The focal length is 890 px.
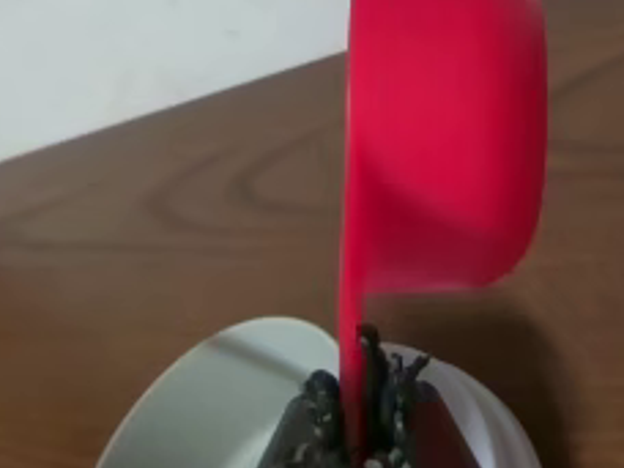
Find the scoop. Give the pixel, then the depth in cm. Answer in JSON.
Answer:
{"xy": [450, 138], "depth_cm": 10.3}

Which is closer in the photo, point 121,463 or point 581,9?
point 121,463

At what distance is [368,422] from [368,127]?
3.3 cm

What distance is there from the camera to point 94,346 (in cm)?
55.2

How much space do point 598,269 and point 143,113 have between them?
1.502ft

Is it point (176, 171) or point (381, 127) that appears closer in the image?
point (381, 127)

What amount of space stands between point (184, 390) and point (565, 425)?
0.138 metres

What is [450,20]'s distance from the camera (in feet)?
0.340

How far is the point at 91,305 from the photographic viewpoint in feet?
1.922

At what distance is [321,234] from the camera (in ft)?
1.569

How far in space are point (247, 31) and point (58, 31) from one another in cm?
16.3

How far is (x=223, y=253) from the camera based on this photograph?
20.78 inches

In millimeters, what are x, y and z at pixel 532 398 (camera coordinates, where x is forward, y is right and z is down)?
(334, 82, 60)

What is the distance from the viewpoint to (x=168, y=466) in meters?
0.336

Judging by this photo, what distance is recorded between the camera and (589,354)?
32.9 centimetres

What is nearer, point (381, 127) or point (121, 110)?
point (381, 127)

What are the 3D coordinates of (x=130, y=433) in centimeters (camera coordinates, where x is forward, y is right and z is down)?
(33.1, -6.5, 7.1)

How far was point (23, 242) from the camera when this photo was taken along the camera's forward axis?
0.719 m
